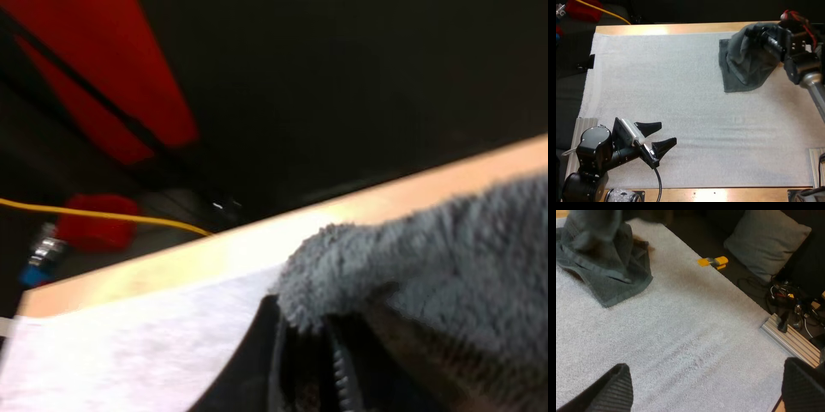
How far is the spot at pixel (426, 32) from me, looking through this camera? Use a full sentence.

The camera sees the spot at pixel (426, 32) at a depth of 83.3 cm.

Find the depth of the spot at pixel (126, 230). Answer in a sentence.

The distance between the camera and the spot at pixel (126, 230) comes out to 116.5 cm.

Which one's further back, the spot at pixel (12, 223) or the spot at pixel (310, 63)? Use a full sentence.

In this photo, of the spot at pixel (12, 223) and the spot at pixel (310, 63), the more distant one is the spot at pixel (12, 223).

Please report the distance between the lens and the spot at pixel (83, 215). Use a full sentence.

Seen from the camera, the spot at pixel (83, 215) lies at a depth of 106.4 cm.

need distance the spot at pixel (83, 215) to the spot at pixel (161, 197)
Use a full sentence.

distance from the spot at pixel (83, 215) to the spot at pixel (161, 197) is roughly 17.4 cm

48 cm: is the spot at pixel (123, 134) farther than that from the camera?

yes

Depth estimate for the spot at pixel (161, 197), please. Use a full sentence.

The distance between the lens and the spot at pixel (161, 197) is 117.0 cm.

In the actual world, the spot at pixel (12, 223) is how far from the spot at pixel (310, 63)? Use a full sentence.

The actual distance between the spot at pixel (12, 223) and the spot at pixel (310, 63) is close to 69.8 cm.

